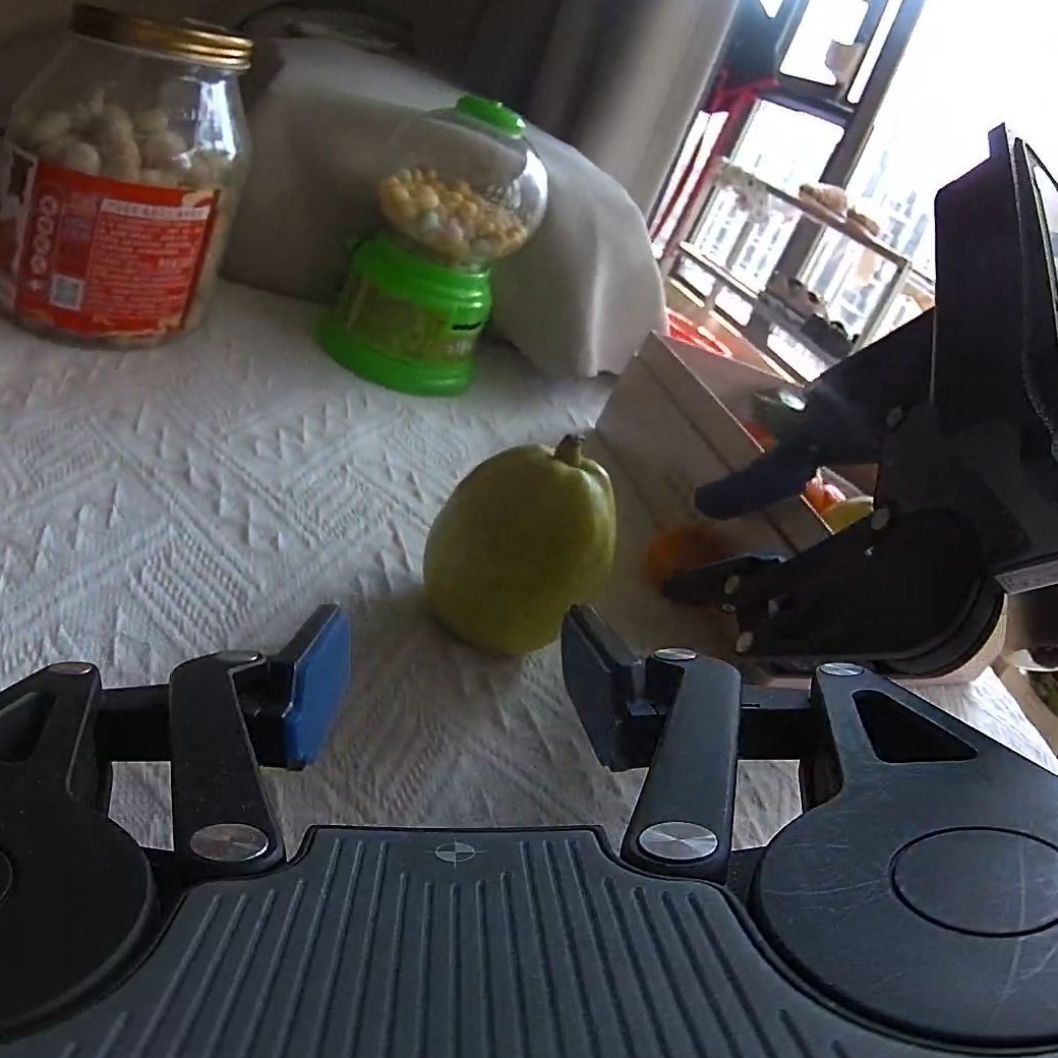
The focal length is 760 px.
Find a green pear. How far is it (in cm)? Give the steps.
Location: (521, 551)
Opposite edges: (447, 628), (597, 462)
Size in pixels = √((597 - 447)² + (628 - 462)²) = 224 px
Physical size ≈ 6.9 cm
Distance from the camera = focal length · physical size / size in pixels = 760 · 6.9 / 224 = 23.4 cm
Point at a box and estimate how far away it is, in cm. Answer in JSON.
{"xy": [695, 406], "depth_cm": 35.6}
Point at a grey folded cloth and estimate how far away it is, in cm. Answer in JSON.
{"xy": [589, 249], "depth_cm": 42.1}
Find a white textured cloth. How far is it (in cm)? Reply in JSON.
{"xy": [43, 497], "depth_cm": 22.0}
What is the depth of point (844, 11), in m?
2.341
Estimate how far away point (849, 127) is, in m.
2.333
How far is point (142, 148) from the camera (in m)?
0.280
